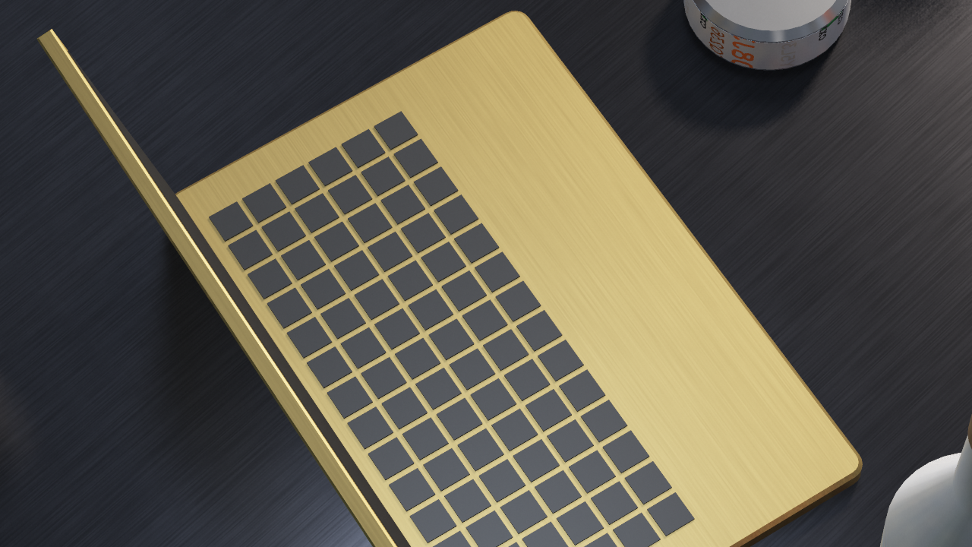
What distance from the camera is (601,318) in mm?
1502

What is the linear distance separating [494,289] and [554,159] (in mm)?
78

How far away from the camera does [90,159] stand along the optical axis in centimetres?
156.5

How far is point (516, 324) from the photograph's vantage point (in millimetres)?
1501

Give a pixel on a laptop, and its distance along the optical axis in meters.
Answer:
[494,315], 1.503 meters

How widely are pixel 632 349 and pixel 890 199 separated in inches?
6.16

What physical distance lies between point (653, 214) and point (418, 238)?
0.379 feet

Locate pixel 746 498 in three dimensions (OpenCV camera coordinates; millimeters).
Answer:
(122, 105, 1455)

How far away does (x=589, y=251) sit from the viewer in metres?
1.519

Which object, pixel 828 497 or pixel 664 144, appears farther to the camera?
pixel 664 144

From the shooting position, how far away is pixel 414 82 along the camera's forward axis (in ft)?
5.140

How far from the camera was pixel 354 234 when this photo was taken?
1.527 metres

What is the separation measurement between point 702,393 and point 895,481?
10.0 centimetres

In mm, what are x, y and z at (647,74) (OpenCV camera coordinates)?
(82, -101, 1579)

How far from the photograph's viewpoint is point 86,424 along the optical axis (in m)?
1.497

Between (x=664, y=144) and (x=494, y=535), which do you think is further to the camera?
(x=664, y=144)

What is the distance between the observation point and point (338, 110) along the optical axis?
1.560 metres
